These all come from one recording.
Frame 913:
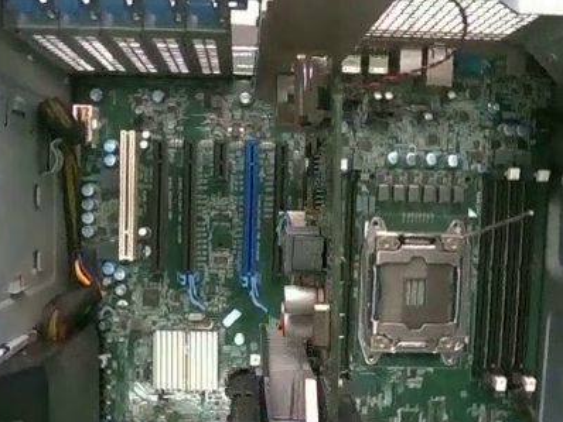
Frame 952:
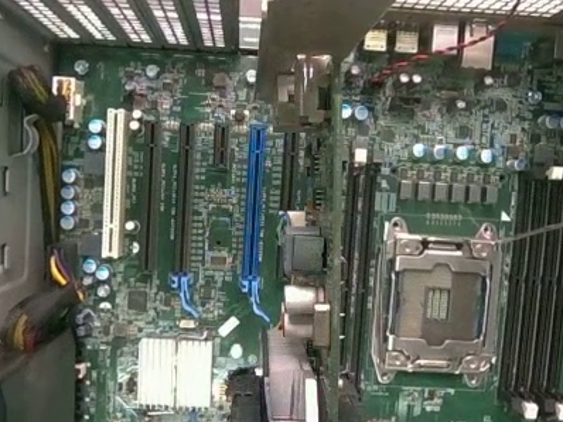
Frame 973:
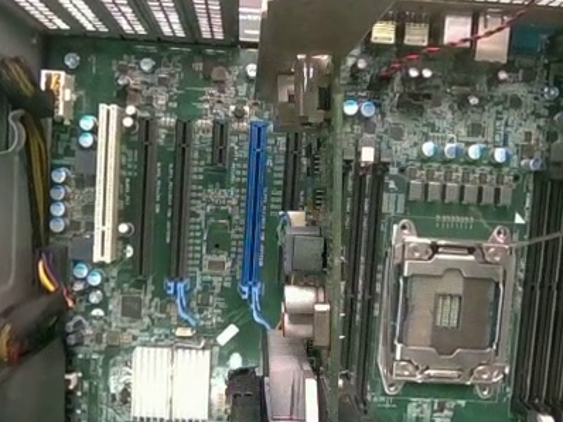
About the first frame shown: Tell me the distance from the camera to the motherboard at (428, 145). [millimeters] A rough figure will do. ~389 millimetres
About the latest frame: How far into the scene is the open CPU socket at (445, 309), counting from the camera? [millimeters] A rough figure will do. ~324 millimetres
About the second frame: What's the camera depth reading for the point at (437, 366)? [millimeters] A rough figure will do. ~341 millimetres
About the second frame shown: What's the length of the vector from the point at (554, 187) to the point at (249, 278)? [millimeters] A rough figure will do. ~192 millimetres
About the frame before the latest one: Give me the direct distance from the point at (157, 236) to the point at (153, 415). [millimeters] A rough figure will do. ~110 millimetres
